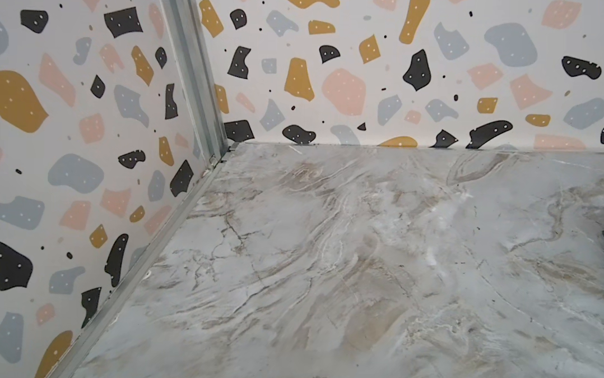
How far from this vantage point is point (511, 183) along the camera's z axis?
40.1 centimetres

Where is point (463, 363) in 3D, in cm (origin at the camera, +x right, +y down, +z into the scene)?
(10.9, 11.2, 25.2)

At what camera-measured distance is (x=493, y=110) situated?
472 mm

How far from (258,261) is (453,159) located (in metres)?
0.257

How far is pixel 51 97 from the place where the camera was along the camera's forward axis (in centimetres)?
33.8

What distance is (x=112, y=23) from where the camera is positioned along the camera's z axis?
0.403 m

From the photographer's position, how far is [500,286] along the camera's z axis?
29.9cm

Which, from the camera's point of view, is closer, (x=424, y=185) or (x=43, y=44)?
(x=43, y=44)

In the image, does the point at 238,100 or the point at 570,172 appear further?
the point at 238,100

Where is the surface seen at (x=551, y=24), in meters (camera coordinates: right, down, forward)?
(0.260, -0.159, 0.416)

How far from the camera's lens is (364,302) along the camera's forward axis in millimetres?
301

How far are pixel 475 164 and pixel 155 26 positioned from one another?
1.339ft

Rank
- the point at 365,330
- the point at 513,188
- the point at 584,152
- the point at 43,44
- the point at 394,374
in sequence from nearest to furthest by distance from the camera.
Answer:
the point at 394,374 → the point at 365,330 → the point at 43,44 → the point at 513,188 → the point at 584,152

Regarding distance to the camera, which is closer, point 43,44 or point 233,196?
point 43,44

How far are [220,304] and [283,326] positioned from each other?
61 mm

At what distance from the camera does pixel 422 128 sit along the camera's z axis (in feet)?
1.654

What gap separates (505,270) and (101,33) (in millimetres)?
435

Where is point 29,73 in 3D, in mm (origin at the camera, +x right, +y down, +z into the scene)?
(-230, -91, 318)

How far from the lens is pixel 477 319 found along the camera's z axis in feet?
0.912

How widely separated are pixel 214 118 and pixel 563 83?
0.435 m

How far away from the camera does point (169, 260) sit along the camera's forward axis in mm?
364

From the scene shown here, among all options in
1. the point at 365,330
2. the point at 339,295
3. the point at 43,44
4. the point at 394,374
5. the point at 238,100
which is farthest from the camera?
the point at 238,100

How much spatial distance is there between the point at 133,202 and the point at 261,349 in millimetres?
253
